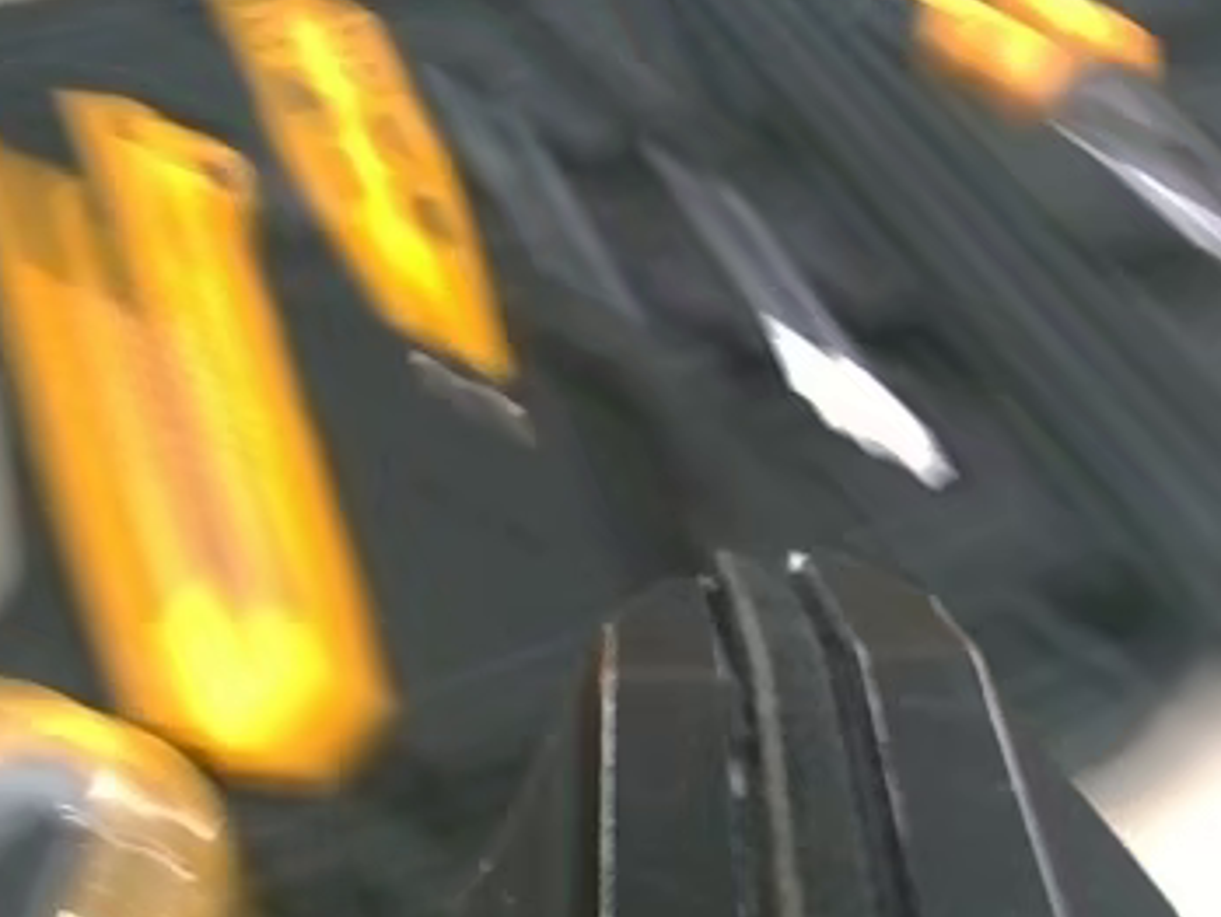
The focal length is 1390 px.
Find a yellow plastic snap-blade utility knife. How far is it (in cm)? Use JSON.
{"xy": [173, 439], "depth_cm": 19.3}
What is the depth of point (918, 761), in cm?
6.7
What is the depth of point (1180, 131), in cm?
23.8
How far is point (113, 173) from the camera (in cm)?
23.4
